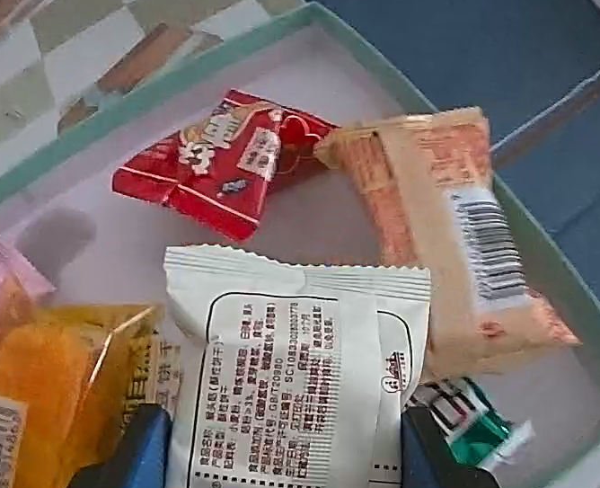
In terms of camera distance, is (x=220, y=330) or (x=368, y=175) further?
(x=368, y=175)

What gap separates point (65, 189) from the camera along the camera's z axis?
264mm

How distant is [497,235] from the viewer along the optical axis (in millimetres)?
155

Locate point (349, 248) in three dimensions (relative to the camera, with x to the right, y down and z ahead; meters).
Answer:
(0.021, 0.002, 0.227)

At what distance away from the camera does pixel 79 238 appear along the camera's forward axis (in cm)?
25.2

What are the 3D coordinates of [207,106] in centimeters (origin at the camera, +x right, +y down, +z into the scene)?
(-4.6, -7.0, 27.4)

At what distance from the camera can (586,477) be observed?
0.172 meters

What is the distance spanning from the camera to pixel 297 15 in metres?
0.260

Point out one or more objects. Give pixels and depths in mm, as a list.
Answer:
- white snack pouch (290, 430): 113 mm

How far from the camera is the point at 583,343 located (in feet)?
0.606

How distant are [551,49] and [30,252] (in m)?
0.292

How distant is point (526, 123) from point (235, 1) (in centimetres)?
18.4

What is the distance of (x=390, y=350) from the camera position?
0.400ft

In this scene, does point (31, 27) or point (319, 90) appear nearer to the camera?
point (319, 90)

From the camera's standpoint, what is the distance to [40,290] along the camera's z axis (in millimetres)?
223

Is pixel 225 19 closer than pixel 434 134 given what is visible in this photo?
No

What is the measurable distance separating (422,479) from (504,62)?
0.764 feet

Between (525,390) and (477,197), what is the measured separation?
80 millimetres
